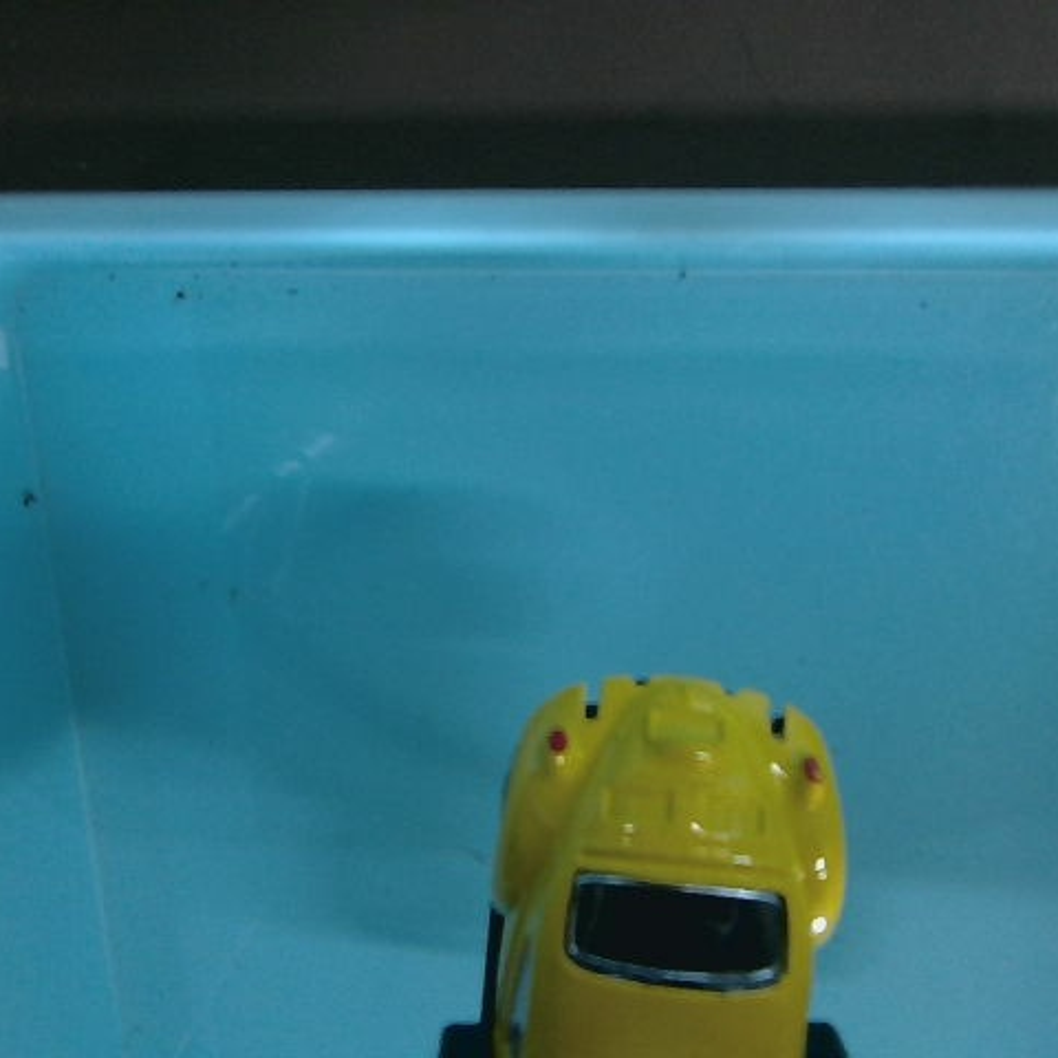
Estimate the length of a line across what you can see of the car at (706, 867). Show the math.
Real size ≈ 4.5 cm
Opposite edges: (497, 867), (845, 867)
Size in pixels = 845 − 497 = 348 px
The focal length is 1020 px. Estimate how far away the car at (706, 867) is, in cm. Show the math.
Depth = focal length × real size ÷ size in pixels = 1020 × 4.5 ÷ 348 = 13.2 cm
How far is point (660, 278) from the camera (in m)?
0.191
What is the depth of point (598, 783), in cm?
12.9
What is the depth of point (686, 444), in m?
0.198
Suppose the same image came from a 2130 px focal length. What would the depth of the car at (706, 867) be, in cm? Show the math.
Depth = focal length × real size ÷ size in pixels = 2130 × 4.5 ÷ 348 = 27.5 cm
